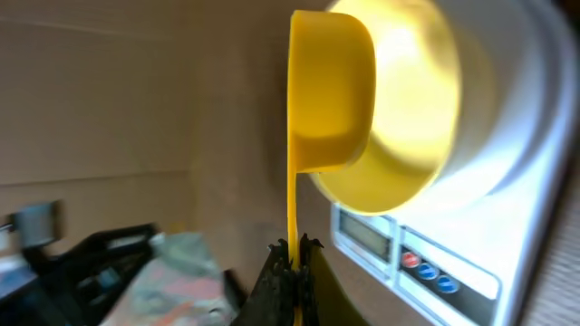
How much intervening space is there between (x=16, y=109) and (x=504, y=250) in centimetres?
95.9

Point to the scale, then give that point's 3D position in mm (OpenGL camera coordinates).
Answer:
[525,208], at (117, -23, -143)

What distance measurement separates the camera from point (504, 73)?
12.6cm

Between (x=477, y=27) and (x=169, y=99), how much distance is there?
2.781 ft

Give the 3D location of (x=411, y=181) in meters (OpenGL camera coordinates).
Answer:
(0.070, -0.011, -0.165)

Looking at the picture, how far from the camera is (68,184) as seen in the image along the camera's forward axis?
785 mm

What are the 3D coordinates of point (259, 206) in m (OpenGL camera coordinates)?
(-0.047, -0.077, -0.499)

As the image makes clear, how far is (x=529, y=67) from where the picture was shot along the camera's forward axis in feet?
0.41

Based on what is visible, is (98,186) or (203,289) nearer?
(98,186)

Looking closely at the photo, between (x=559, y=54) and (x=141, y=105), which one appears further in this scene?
(x=141, y=105)

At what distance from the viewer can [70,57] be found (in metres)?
0.72

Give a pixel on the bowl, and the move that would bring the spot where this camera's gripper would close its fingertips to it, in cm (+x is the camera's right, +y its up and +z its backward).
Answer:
(412, 118), offset (7.6, 6.1, -8.1)

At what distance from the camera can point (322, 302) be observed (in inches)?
2.39

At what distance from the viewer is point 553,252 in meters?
0.15

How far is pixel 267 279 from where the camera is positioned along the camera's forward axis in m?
0.08

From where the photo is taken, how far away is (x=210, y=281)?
1.02 metres

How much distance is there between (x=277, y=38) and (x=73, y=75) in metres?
0.63

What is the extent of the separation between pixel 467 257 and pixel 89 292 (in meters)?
0.32

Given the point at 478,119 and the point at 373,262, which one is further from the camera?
the point at 373,262
